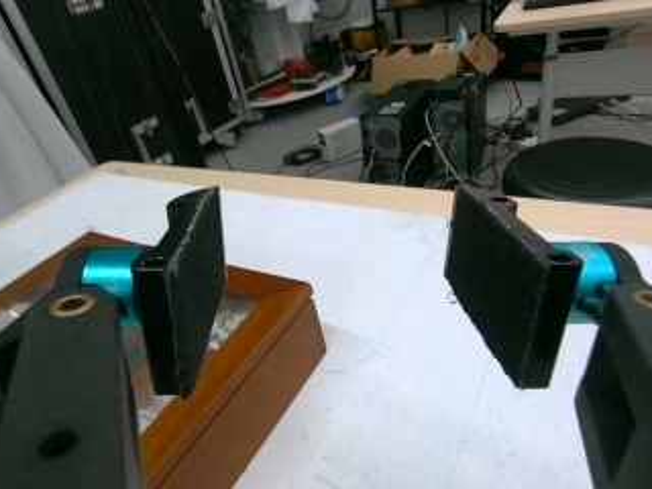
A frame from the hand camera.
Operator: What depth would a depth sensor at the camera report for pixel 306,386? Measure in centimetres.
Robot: 30 centimetres
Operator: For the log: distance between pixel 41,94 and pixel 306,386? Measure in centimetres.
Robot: 206 centimetres
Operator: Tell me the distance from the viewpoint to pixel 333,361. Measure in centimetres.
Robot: 31 centimetres
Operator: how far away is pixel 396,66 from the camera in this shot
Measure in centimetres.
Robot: 231 centimetres
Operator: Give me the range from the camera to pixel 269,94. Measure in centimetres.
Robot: 297 centimetres
